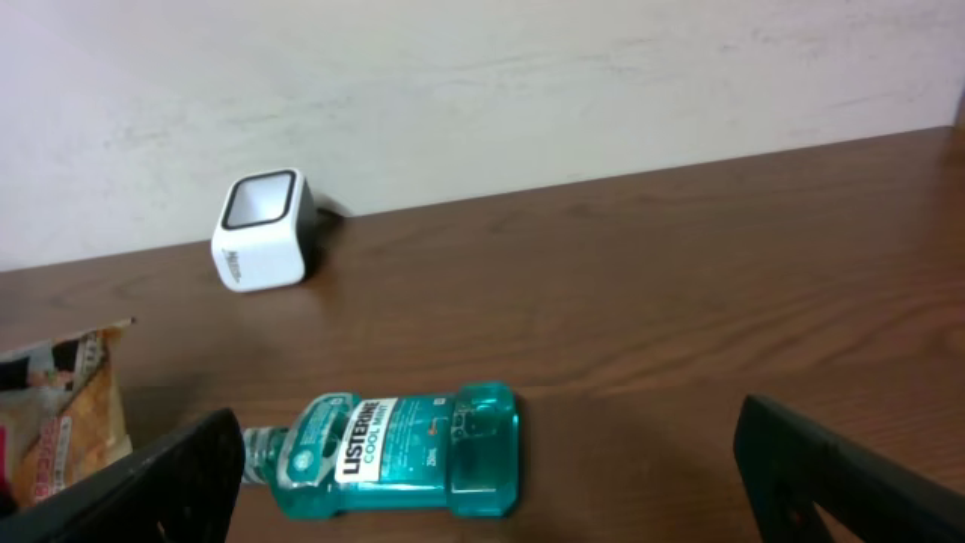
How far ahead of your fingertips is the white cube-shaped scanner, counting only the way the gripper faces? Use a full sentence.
In the pointing direction, the distance still to close between the jaws and the white cube-shaped scanner is 36.3 cm.
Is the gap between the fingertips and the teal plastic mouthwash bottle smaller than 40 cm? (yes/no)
yes
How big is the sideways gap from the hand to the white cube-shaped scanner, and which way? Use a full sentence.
The left-right offset of the white cube-shaped scanner with respect to the end effector is 20.9 cm to the left.
